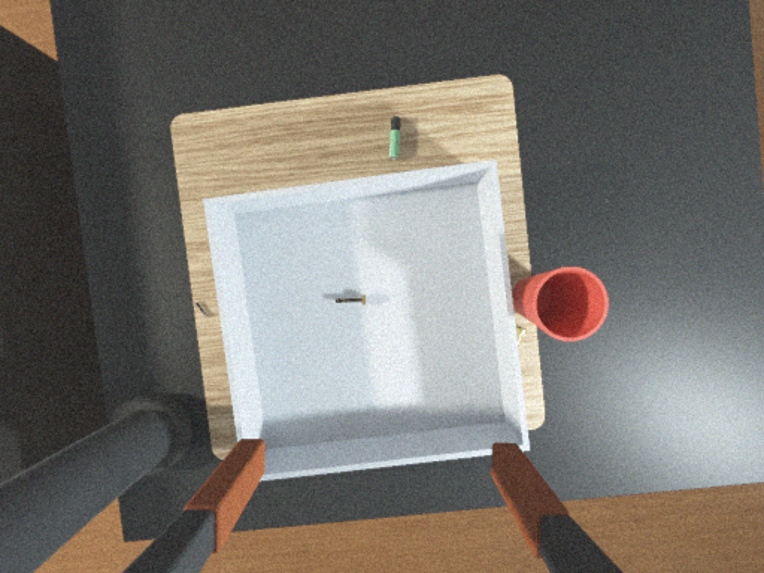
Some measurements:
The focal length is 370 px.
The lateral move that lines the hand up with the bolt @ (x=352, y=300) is 0.03 meters left.
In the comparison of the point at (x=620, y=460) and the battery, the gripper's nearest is the battery.
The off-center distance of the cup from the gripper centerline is 0.19 meters right.
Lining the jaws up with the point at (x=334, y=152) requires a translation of 0.05 meters left and 0.19 meters up.
